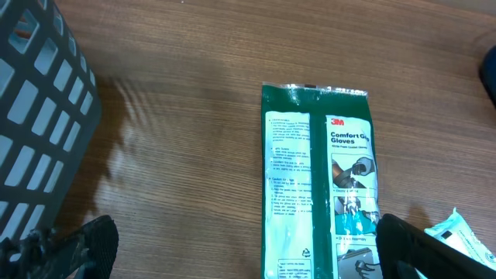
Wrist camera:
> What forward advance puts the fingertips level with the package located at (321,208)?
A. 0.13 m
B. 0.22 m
A
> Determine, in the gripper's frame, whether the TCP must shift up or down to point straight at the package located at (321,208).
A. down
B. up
A
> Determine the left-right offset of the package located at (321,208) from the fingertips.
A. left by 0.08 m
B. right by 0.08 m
B
